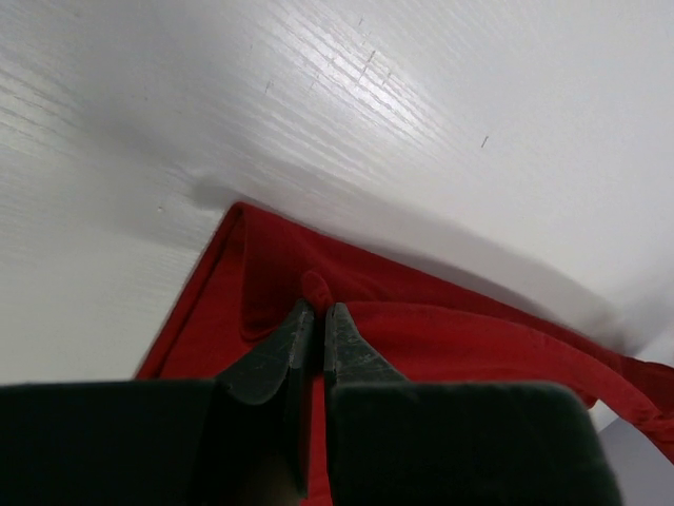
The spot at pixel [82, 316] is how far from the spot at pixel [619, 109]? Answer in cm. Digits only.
29.8

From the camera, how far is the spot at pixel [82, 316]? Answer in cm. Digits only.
17.6

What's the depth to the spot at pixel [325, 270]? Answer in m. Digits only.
0.191

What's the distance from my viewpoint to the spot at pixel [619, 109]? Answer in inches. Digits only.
9.2

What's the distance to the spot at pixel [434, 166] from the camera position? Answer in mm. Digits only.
204

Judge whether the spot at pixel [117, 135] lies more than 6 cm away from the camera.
yes

